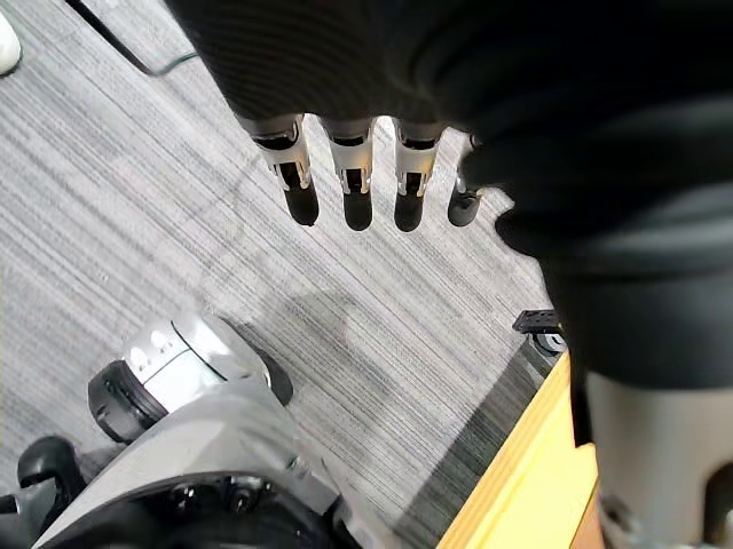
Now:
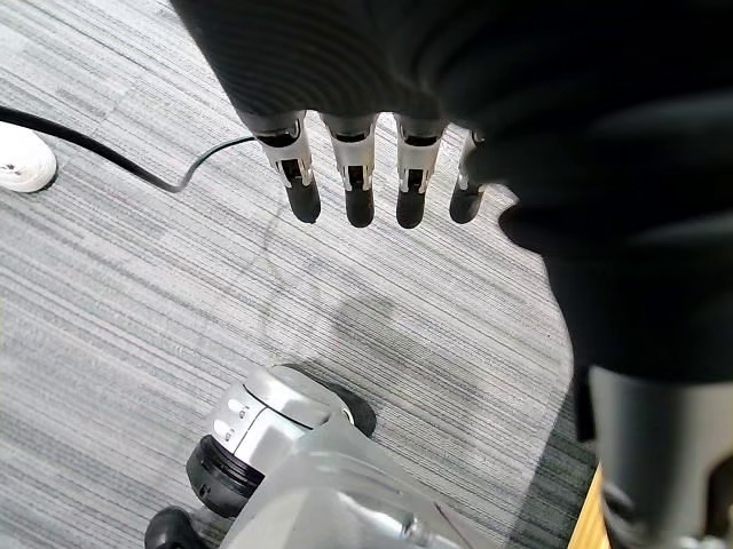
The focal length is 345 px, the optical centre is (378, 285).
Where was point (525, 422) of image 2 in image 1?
[434, 426]
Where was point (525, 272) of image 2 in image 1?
[468, 289]
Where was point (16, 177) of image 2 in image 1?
out of view
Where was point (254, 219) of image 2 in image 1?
[219, 168]
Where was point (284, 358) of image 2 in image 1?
[216, 314]
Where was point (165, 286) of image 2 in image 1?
[105, 210]
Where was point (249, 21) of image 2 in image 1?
on the gripper
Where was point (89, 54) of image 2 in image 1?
out of view
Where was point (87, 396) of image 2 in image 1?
out of view
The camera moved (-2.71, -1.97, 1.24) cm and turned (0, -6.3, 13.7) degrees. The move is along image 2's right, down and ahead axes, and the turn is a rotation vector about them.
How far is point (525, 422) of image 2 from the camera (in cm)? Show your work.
Match in image 1: (434, 426)
Lens distortion: small
Without the rotation = (434, 426) rotated by (0, 6.3, -13.7) degrees = (507, 408)
Disparity in x = 507 - 525 = -18 px
Pixels from centre = 507 - 378 = 129 px
Depth = (focal length * move right - pixels from centre * move ahead) / disparity = (345 * (-2.71) - 129 * 1.24) / (-18) = (-934.95 - 159.96) / (-18) = -1094.91 / (-18) = 60.8 cm
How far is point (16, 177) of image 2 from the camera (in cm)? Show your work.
Match in image 1: out of view, so can't triangulate
Depth: about 50.7 cm
